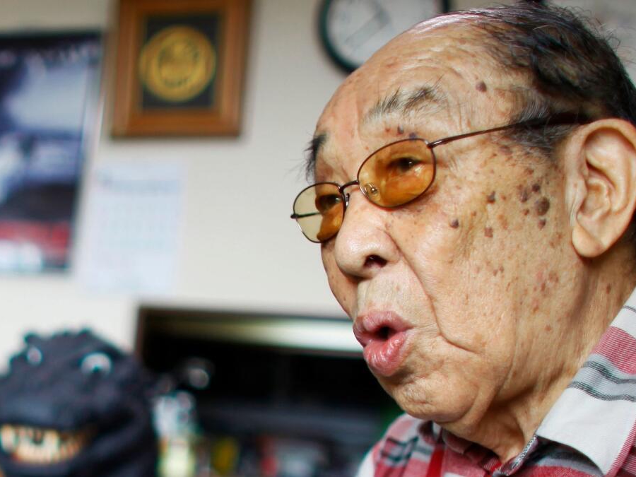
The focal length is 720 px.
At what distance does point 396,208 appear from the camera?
1.95 ft

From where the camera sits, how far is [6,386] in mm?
1403

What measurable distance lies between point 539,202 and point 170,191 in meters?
1.57

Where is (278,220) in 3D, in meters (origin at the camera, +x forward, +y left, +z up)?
(1.95, 0.11, 0.05)

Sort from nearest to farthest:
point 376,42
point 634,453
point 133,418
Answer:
1. point 634,453
2. point 133,418
3. point 376,42

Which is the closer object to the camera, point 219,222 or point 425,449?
point 425,449

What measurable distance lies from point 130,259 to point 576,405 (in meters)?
1.64

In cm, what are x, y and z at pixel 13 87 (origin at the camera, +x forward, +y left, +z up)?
(223, 96, 48)

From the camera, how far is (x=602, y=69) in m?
0.62

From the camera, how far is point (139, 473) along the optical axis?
1421 mm

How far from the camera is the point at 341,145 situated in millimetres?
636

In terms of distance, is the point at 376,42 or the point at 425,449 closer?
the point at 425,449

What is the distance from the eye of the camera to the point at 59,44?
217 cm

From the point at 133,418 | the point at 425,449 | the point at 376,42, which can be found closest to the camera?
the point at 425,449

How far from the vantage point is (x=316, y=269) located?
6.23ft

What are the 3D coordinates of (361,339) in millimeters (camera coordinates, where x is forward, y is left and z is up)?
(623, -37, -87)

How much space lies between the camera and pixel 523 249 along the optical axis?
1.91 feet

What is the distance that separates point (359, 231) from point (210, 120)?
1.46 meters

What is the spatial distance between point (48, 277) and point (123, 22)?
2.57ft

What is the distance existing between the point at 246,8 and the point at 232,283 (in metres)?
0.76

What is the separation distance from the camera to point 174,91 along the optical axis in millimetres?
2047

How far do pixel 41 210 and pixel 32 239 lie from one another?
9 cm

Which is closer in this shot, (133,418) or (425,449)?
(425,449)
